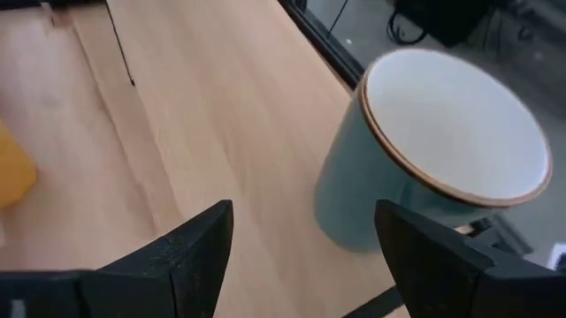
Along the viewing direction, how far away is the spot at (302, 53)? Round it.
I'd estimate 0.32 m.
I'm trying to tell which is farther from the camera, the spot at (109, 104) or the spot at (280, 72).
I think the spot at (109, 104).
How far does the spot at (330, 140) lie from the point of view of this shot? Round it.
The camera is 0.27 m from the spot at (330, 140).
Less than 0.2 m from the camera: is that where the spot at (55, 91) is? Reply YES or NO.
NO
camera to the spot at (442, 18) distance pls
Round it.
Depth: 2.05 m.
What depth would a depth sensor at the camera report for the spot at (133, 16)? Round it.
Its depth is about 0.31 m.
